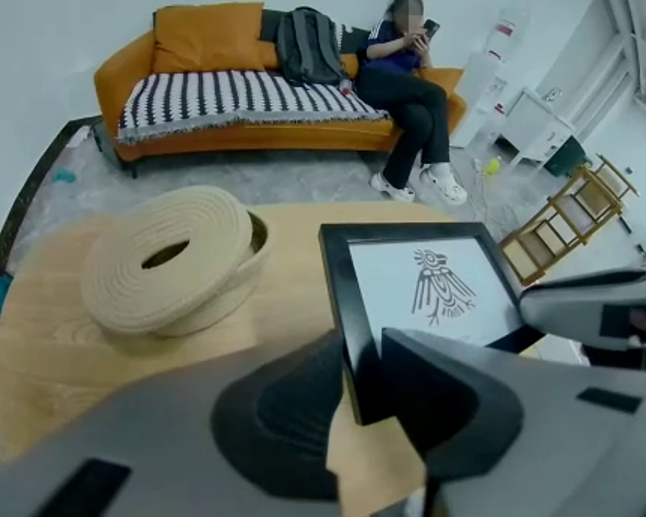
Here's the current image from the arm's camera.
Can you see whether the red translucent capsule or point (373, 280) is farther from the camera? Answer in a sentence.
I can't tell, because I don't see any red translucent capsule.
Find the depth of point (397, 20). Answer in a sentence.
The estimated depth of point (397, 20) from the camera is 32.0 in.
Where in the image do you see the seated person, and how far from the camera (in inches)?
(404, 89), 30.8 in
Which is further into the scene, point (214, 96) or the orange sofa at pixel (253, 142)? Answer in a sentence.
Of point (214, 96) and the orange sofa at pixel (253, 142), the one with the larger depth is the orange sofa at pixel (253, 142).
